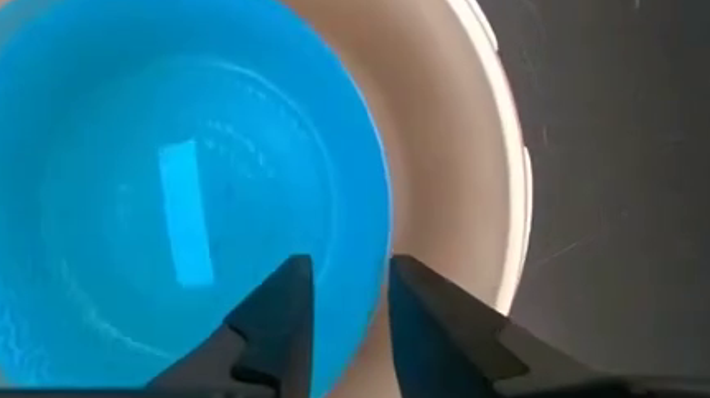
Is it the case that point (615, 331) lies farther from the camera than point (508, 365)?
Yep.
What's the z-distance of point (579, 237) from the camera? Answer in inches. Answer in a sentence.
From the lens, point (579, 237) is about 7.4 in away.
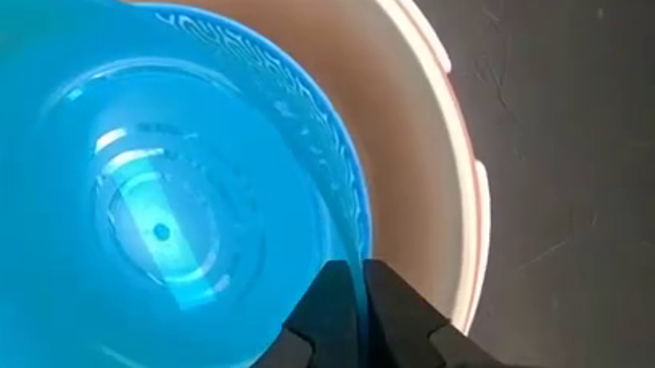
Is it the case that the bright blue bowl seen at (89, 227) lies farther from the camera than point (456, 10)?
Nope.
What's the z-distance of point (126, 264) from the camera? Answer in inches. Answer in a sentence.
From the lens, point (126, 264) is about 5.7 in away.
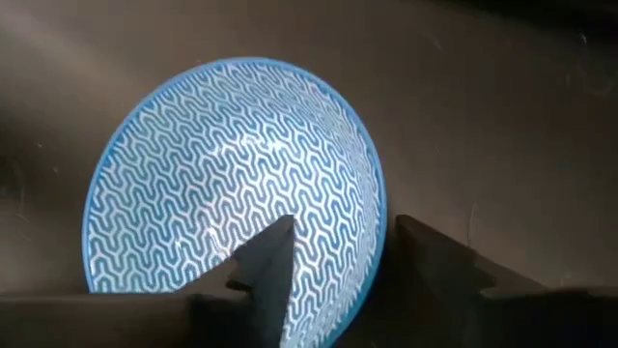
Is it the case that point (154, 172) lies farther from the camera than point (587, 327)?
Yep.
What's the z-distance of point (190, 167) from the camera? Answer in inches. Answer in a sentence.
From the lens, point (190, 167) is about 5.1 in away.
